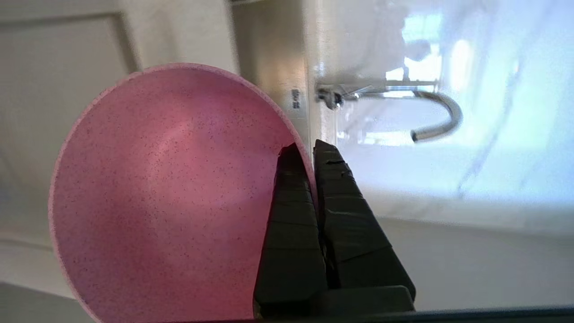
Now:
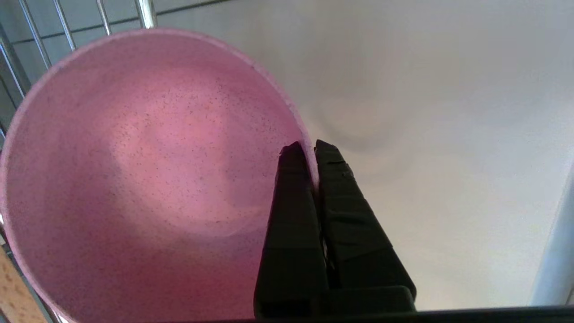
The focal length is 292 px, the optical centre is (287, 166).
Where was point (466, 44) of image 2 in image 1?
[68, 85]
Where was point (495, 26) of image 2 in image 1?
[73, 76]
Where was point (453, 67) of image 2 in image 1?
[71, 97]
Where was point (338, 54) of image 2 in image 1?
[20, 89]
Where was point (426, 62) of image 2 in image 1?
[60, 94]
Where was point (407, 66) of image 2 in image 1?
[53, 96]
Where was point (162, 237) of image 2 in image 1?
out of view
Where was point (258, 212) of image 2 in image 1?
out of view
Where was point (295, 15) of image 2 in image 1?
out of view
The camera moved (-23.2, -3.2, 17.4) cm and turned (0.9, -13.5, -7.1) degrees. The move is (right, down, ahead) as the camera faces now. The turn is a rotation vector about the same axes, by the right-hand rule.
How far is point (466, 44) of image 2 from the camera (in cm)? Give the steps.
Same point in image 1: (68, 85)
Lens distortion: small
Without the rotation = (68, 85) rotated by (-0.9, 13.5, 7.1) degrees = (171, 81)
Disparity in x = 171 - 466 = -295 px
Pixels from centre = 171 - 287 = -116 px
Depth = (focal length * move right - pixels from centre * move ahead) / disparity = (292 * (-23.2) - (-116) * 17.4) / (-295) = (-6774.4 - (-2018.4)) / (-295) = -4756 / (-295) = 16.1 cm
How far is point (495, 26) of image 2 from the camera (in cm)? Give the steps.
Same point in image 1: (73, 76)
Lens distortion: small
Without the rotation = (73, 76) rotated by (-0.9, 13.5, 7.1) degrees = (175, 73)
Disparity in x = 175 - 495 = -320 px
Pixels from centre = 175 - 287 = -112 px
Depth = (focal length * move right - pixels from centre * move ahead) / disparity = (292 * (-23.2) - (-112) * 17.4) / (-320) = (-6774.4 - (-1948.8)) / (-320) = -4825.6 / (-320) = 15.1 cm
